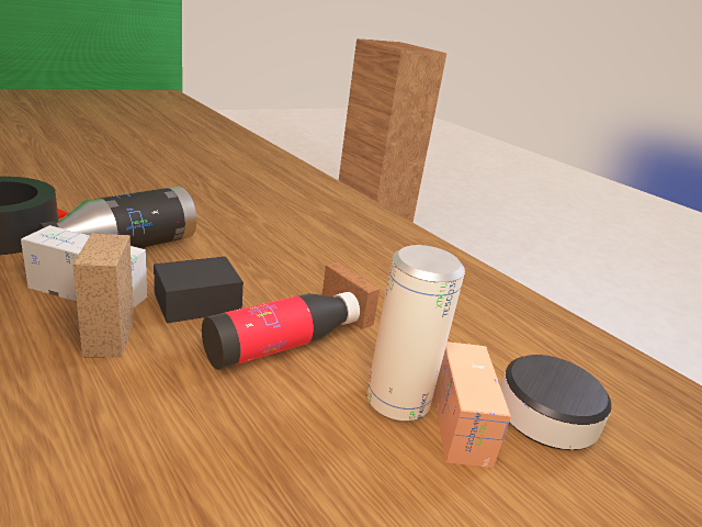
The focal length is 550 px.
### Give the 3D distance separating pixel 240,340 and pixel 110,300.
~10.6 cm

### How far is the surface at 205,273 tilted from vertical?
~90°

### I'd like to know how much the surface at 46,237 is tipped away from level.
~0°

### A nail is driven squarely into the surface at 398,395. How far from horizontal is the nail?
~0°

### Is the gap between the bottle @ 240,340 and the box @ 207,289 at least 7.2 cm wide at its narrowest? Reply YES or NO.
NO

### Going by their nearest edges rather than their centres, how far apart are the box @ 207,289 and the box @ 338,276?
~8.7 cm

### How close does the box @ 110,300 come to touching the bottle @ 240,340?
~6.3 cm

